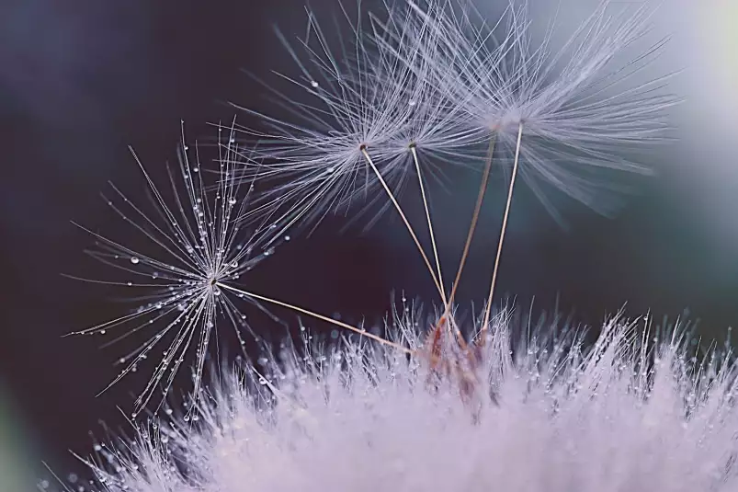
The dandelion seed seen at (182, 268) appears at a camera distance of 0.045 m.
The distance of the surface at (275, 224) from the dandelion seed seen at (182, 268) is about 0.004 m.
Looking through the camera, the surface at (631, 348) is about 0.042 m away.
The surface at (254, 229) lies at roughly 0.047 m from the camera.
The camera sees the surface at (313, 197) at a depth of 0.046 m.
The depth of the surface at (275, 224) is 0.046 m.
